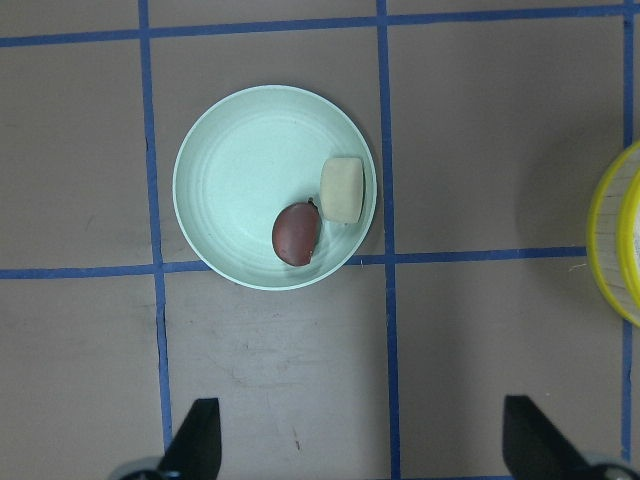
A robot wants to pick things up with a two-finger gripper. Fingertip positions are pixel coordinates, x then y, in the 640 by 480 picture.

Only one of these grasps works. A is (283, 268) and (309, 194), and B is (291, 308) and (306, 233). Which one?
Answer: A

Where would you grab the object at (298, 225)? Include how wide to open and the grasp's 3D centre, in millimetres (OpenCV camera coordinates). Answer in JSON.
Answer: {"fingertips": [[265, 231], [327, 234]], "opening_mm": 62, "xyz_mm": [-28, -6, 466]}

